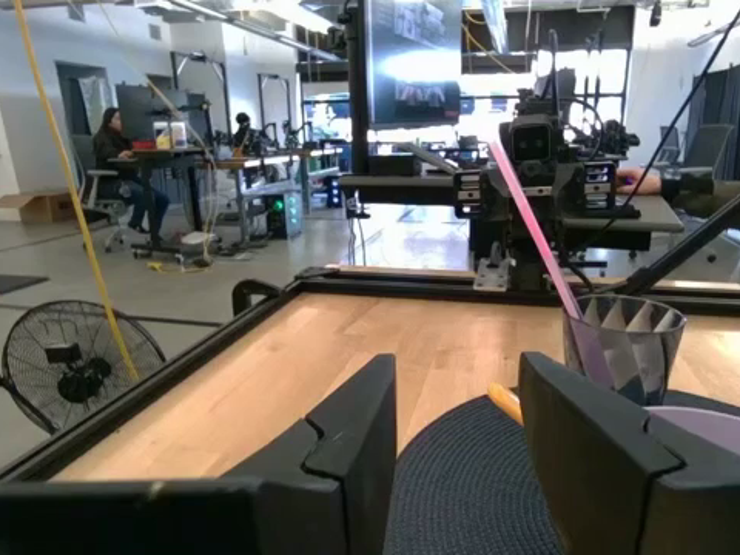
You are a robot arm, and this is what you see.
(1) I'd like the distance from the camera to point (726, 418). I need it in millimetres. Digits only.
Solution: 291
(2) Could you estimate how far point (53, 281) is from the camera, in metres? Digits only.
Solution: 3.850
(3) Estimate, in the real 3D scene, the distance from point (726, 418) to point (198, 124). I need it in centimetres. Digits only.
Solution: 505.1
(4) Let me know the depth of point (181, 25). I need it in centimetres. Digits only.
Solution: 524.4
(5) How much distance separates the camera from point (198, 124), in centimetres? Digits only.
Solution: 476.1
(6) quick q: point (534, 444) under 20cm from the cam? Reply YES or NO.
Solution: YES
